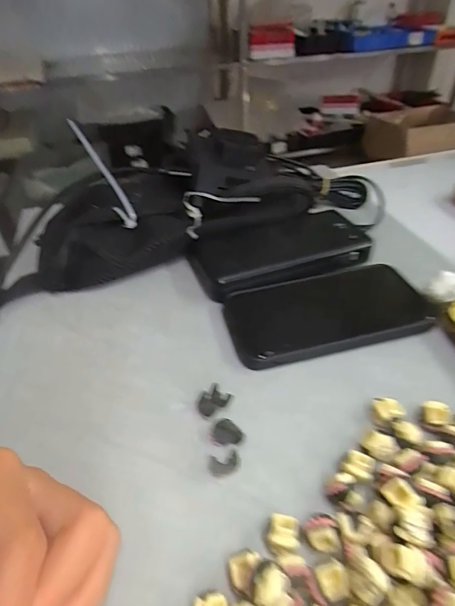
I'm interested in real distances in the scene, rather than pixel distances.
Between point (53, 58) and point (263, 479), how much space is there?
276.0 centimetres

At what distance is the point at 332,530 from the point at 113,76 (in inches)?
110.32

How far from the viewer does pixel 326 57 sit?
222.0 cm

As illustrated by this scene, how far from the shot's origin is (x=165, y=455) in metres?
0.226

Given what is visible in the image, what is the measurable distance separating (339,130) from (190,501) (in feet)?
8.973

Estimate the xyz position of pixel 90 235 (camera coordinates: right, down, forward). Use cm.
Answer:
(-12.1, -6.0, 34.4)

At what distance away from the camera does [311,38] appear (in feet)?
6.810

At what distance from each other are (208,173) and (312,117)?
94.01 inches

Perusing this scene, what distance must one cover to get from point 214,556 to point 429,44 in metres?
2.915

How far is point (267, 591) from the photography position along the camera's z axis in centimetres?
15.6

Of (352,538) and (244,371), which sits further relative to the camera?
(244,371)

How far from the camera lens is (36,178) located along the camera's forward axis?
1.846 meters

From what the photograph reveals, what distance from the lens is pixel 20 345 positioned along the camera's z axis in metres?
0.291

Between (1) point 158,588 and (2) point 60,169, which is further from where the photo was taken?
(2) point 60,169

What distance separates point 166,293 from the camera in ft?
1.119

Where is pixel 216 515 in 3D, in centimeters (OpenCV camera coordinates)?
(-0.6, 10.9, 20.0)

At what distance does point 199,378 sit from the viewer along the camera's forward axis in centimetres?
26.5

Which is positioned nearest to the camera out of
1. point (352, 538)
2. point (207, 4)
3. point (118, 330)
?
point (352, 538)

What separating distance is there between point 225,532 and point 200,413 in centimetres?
7.0

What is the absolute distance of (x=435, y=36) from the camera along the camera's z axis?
2.234 m

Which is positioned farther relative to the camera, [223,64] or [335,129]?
[335,129]

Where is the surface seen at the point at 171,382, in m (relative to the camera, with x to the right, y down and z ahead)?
(-0.038, 0.054, 0.263)

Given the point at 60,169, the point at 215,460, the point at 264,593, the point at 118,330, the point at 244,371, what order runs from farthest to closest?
the point at 60,169, the point at 118,330, the point at 244,371, the point at 215,460, the point at 264,593
